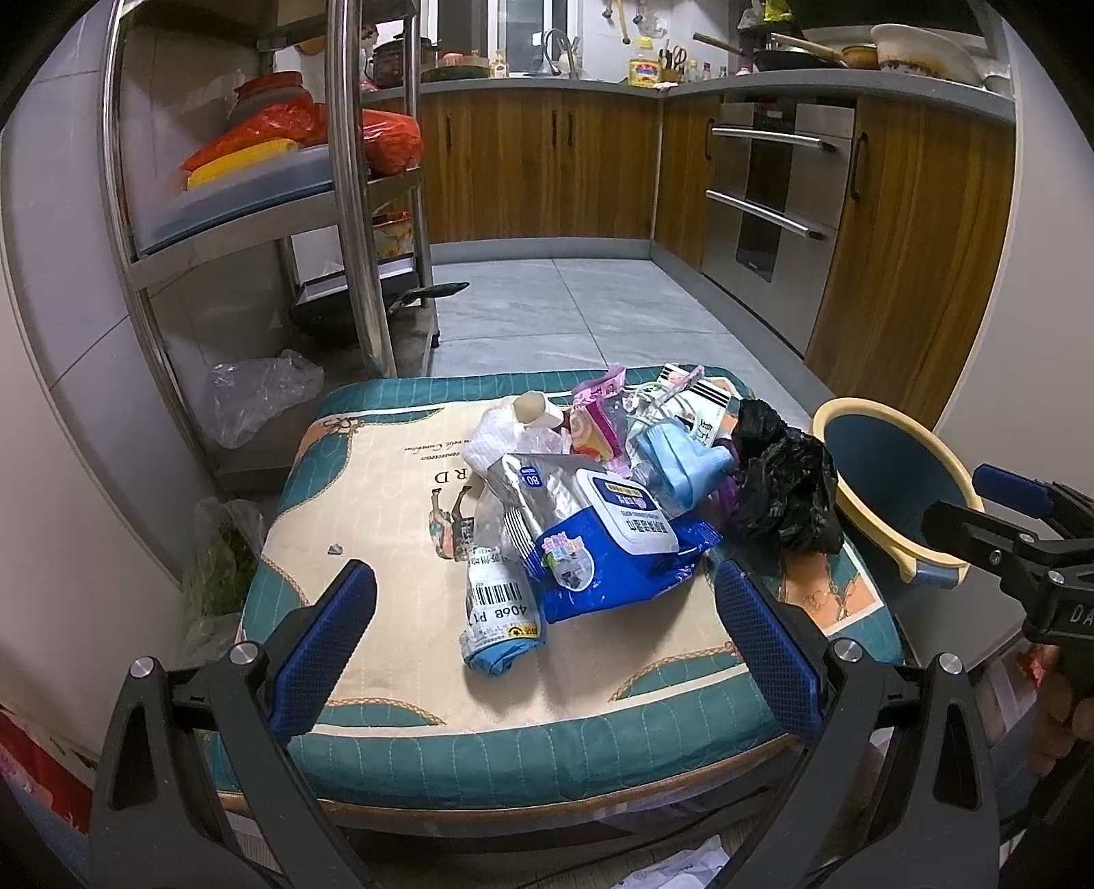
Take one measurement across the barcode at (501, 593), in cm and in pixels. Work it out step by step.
Actual size ≈ 2.8 cm
Endpoints: (472, 595), (520, 592)
Size in pixels = √((520 - 472)² + (595 - 592)²) = 48 px
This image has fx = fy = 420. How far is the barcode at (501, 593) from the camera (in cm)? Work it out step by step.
Distance = focal length × actual size / size in pixels = 420 × 2.8 / 48 = 24.5 cm
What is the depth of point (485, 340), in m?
1.063
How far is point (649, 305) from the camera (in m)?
1.274
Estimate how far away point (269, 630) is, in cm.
23.6
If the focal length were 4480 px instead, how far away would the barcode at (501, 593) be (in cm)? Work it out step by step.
Distance = focal length × actual size / size in pixels = 4480 × 2.8 / 48 = 261.3 cm
